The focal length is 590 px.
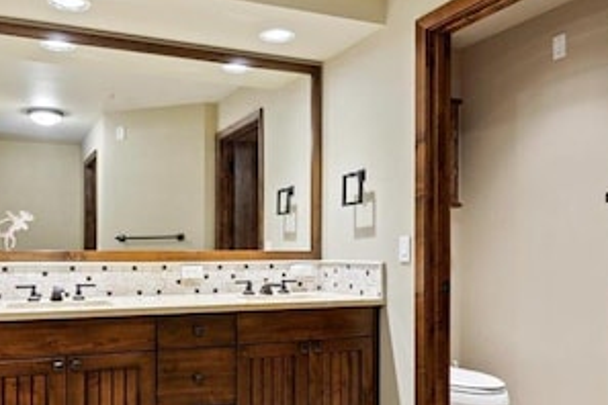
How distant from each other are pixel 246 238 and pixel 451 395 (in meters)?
1.31

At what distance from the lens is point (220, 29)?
115 inches

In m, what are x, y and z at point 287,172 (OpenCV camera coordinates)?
(-0.10, -0.15, 3.34)

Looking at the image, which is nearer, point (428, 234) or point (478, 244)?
point (428, 234)

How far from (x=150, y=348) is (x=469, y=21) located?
1866 mm

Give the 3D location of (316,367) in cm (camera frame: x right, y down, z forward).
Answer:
(5, 76, 269)

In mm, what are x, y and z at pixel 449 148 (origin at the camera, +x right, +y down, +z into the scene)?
(623, -225, 2713)

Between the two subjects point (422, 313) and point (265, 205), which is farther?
point (265, 205)

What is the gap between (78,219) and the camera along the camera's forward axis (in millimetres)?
2818

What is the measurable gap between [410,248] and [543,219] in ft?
3.41

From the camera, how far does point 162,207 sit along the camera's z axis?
119 inches

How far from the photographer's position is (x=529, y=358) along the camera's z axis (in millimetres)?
3343

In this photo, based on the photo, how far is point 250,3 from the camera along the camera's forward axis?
2613 mm

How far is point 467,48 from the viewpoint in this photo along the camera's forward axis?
154 inches

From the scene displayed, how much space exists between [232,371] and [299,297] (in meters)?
0.54

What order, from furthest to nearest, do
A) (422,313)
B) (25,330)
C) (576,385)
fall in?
(576,385) → (422,313) → (25,330)

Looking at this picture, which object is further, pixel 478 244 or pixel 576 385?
pixel 478 244

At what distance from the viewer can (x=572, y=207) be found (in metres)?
3.19

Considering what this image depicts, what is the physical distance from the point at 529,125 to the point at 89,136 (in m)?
2.36

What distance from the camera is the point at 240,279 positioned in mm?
3142

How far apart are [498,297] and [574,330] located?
1.67ft

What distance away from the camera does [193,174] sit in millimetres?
3138

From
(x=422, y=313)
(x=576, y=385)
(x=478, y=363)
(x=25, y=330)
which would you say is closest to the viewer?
(x=25, y=330)
